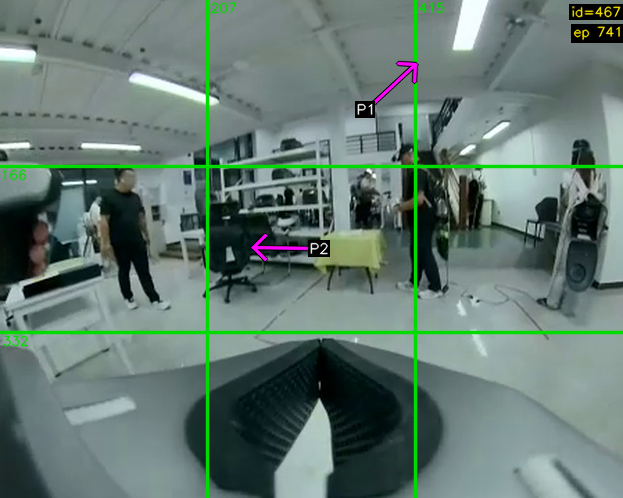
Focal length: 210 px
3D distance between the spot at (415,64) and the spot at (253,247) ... 11.6 feet
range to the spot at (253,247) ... 9.9 feet
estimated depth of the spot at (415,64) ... 7.0 feet
